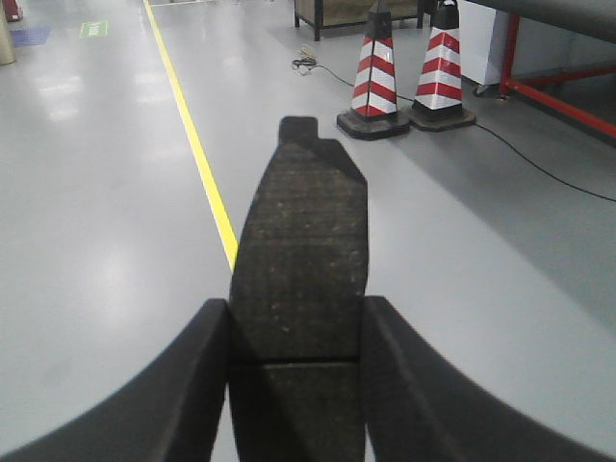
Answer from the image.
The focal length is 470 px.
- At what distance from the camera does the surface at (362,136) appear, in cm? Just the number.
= 256.8
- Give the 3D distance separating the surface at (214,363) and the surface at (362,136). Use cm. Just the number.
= 252.9
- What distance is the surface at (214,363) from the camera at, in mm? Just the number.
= 104
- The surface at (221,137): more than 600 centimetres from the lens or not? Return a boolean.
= False
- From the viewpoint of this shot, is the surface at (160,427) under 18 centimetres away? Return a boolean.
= True
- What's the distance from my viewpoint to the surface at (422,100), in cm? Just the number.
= 273.0
